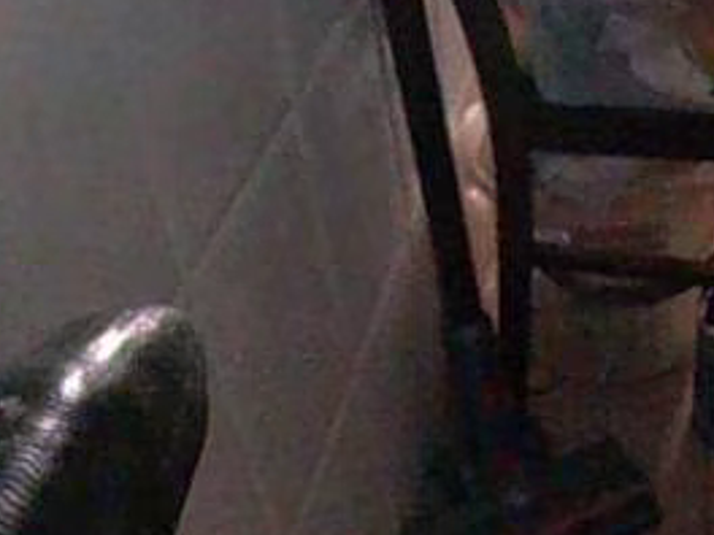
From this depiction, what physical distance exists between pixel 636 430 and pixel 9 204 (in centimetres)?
67.9

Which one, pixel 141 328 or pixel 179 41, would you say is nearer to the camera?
pixel 141 328

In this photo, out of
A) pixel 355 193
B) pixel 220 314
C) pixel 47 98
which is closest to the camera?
pixel 47 98

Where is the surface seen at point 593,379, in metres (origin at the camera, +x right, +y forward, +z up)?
(0.216, 0.987, -0.103)

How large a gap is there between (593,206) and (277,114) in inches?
12.85

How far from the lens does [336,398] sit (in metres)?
0.741

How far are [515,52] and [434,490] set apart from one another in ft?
1.219

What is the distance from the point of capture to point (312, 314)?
2.277 feet

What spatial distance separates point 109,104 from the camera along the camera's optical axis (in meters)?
0.479

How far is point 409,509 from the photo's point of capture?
887 mm

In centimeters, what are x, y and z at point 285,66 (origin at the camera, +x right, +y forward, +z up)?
(-4.0, 64.9, 11.6)

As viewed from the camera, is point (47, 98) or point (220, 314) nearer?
point (47, 98)

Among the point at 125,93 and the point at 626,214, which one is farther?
the point at 626,214

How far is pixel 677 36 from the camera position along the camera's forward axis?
0.691m

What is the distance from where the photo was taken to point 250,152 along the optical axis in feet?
1.994

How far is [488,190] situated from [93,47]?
1.577 ft

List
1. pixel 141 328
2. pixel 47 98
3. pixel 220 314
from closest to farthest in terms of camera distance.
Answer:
pixel 141 328, pixel 47 98, pixel 220 314

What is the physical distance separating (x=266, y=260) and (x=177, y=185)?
4.26 inches

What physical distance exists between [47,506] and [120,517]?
11 mm

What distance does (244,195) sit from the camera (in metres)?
0.601

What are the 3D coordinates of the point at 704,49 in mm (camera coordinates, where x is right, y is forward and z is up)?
(221, 687, 139)

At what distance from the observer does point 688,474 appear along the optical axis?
36.16 inches

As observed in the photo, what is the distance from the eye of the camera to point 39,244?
1.438ft
